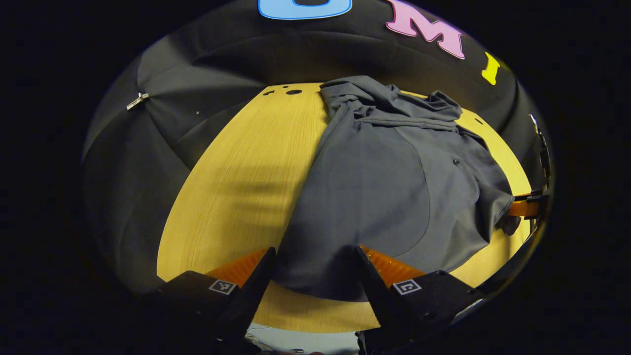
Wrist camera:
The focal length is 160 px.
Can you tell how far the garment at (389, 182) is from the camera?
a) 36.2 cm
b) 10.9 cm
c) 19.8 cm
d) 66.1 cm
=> c) 19.8 cm
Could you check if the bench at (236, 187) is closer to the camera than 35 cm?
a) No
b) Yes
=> b) Yes
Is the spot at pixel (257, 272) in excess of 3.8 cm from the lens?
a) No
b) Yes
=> b) Yes
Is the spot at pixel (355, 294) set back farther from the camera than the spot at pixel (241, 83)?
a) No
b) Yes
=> a) No
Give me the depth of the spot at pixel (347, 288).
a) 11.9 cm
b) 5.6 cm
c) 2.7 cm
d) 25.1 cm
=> a) 11.9 cm
